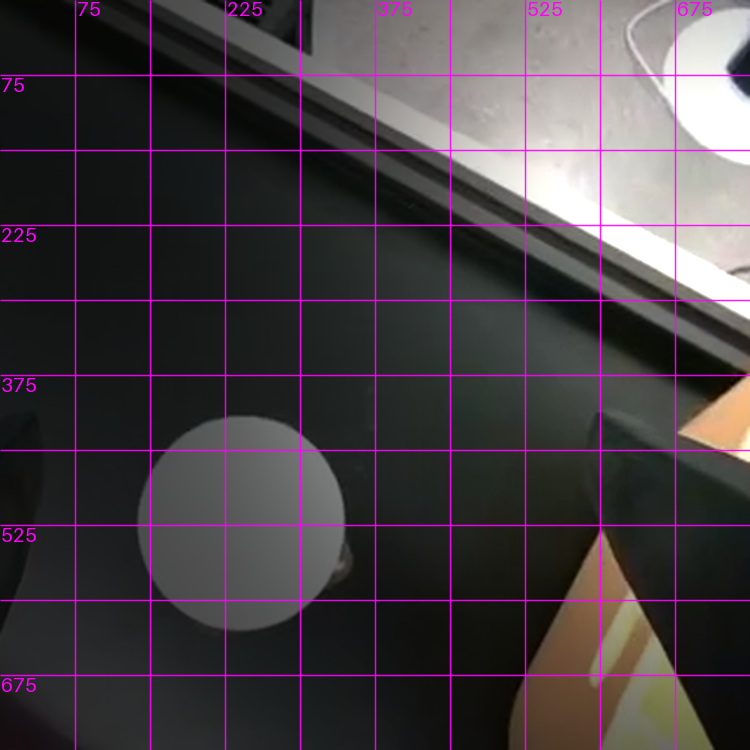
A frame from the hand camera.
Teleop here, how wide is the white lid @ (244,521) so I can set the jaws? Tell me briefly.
5 cm or so.

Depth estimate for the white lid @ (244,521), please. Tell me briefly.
Close to 17 cm.

